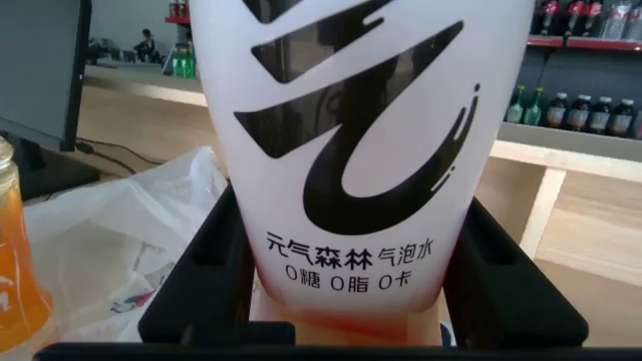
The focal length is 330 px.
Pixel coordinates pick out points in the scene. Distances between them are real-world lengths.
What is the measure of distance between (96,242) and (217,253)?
38.3cm

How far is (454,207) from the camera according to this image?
73mm

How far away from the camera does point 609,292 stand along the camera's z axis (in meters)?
0.395

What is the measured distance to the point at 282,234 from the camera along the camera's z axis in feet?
0.248

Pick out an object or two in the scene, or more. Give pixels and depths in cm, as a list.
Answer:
- bottle [356, 150]: 6.0 cm

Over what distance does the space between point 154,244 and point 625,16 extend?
186.8 cm

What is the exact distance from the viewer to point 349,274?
0.077 meters

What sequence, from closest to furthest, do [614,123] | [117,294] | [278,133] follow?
[278,133], [117,294], [614,123]

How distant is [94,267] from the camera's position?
0.356 m

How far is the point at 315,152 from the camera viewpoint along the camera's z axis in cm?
6.1

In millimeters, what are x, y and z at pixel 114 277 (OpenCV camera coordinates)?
(-214, 103, 350)

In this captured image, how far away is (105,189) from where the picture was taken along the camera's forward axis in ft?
1.276

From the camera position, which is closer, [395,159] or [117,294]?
[395,159]

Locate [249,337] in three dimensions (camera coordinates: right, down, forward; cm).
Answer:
(-1.3, 3.0, 6.2)

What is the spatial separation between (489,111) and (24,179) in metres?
0.712

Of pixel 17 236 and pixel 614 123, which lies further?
pixel 614 123

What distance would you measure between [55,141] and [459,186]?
51.0 cm

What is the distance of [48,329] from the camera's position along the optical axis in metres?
0.282
